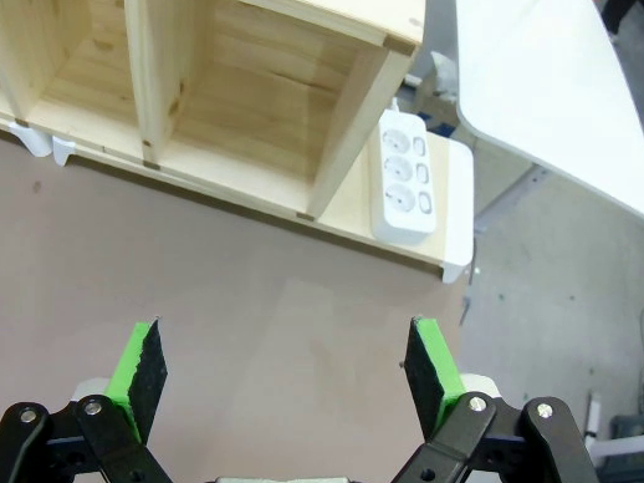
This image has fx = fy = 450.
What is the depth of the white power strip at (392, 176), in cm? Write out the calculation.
Physical size: about 7.8 cm
Endpoints: (370, 177), (431, 175)
Size in the image = sqrt((431 - 370)^2 + (177 - 175)^2) = 61 px
Distance from the camera = focal length * physical size / size in the image = 450 * 7.8 / 61 = 57.5 cm
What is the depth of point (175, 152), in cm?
51.1
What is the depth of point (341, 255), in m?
0.569
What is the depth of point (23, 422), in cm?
8.2
